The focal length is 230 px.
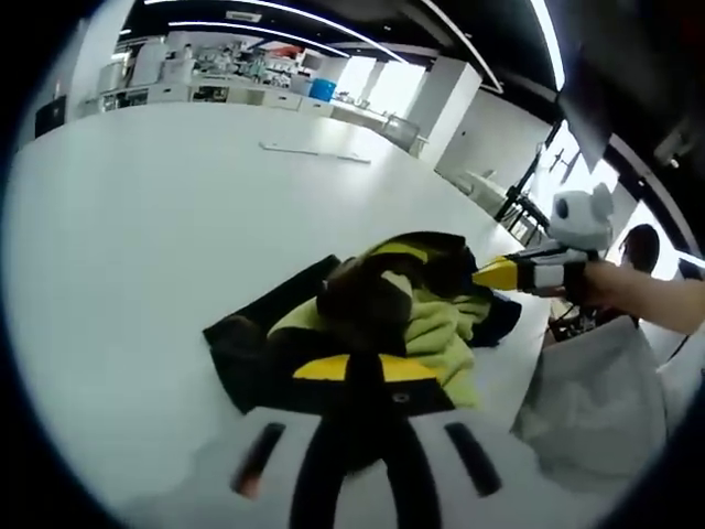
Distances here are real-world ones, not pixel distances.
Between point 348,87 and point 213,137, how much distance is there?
6.908 meters

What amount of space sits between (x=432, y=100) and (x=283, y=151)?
455.4cm

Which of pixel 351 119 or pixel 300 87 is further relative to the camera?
pixel 351 119

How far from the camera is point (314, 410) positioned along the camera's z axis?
0.219ft

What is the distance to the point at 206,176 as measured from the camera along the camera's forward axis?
0.844 ft

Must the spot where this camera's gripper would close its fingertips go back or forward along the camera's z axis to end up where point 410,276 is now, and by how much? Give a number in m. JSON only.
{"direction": "forward", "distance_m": 0.066}

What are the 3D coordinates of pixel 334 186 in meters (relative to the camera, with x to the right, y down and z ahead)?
(-0.047, -0.121, 0.377)

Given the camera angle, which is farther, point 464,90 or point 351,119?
point 464,90

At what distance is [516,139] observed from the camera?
3661mm

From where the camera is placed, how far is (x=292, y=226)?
254mm

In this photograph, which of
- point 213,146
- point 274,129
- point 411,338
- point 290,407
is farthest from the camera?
point 274,129

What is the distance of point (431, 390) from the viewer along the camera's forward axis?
7.6 centimetres

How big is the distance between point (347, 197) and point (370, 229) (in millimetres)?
83

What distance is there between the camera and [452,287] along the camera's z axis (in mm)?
206

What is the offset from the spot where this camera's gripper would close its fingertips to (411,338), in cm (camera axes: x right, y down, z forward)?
(3.5, 0.2, 2.0)

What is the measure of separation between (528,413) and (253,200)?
0.421 meters

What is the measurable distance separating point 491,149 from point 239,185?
211.14 inches

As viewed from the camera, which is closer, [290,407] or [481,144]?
[290,407]

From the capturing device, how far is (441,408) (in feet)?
0.214

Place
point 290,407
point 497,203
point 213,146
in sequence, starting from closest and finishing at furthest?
point 290,407, point 213,146, point 497,203

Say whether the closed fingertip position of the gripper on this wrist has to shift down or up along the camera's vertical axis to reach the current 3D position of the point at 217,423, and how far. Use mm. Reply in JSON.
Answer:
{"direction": "down", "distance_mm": 45}

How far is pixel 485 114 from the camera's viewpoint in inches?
155.99

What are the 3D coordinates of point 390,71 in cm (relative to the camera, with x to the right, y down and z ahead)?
(76.9, -512.5, 479.2)

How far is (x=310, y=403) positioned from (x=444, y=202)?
0.615 m

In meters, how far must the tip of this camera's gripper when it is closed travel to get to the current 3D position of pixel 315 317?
0.031

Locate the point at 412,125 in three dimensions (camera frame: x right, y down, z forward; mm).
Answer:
(660, -1759, 2652)

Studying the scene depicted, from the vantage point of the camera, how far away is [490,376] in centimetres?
19.8
